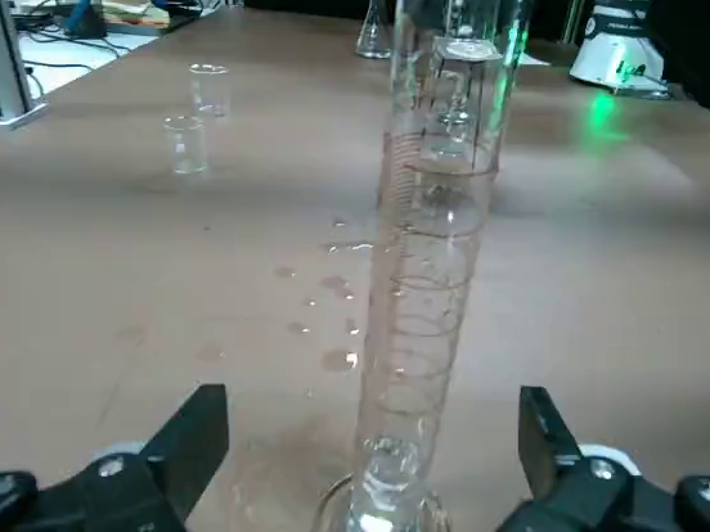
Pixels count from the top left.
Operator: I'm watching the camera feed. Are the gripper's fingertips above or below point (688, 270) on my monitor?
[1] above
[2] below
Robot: [2] below
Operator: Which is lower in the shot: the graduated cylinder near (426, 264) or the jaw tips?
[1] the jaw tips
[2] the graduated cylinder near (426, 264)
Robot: [1] the jaw tips
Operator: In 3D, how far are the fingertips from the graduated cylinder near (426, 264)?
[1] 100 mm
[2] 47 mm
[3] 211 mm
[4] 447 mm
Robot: [2] 47 mm
